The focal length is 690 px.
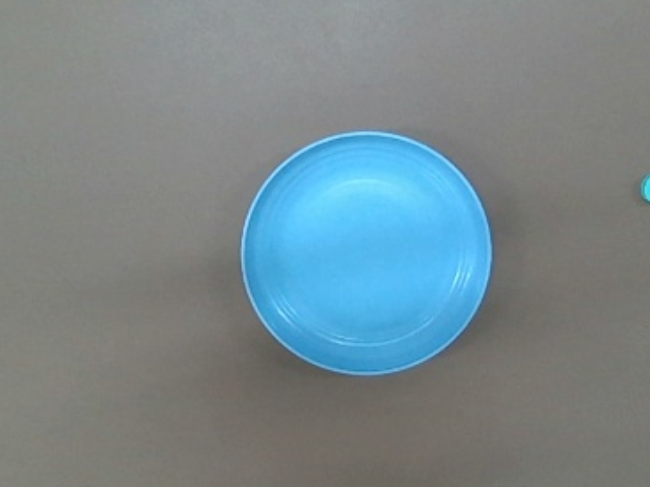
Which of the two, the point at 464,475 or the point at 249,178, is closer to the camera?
the point at 249,178

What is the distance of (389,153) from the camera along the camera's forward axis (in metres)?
0.537

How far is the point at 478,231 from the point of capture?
54.0 centimetres

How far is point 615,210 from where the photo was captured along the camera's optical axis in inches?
21.75

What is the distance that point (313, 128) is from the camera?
54.6 cm

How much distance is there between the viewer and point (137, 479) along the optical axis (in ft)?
2.009

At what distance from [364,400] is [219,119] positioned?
265 millimetres

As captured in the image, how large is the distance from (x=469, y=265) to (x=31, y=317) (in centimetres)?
36.8

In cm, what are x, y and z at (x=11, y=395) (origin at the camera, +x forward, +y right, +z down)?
(59.9, -27.1, 13.1)

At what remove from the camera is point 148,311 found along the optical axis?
1.903 ft

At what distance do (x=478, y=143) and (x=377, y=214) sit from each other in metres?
0.098

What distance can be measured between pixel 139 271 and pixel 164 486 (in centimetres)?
19.7

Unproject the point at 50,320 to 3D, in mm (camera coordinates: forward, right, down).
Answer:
(584, -231, 65)

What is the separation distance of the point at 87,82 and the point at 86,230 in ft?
0.388

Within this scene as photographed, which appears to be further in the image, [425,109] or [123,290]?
[123,290]

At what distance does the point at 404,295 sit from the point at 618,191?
19.3 cm

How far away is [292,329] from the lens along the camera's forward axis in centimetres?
56.0

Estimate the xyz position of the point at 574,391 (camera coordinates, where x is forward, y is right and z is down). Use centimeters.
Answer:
(58.5, 21.5, 12.7)

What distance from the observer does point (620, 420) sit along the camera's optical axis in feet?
1.934

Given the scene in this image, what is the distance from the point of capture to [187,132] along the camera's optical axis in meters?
0.549
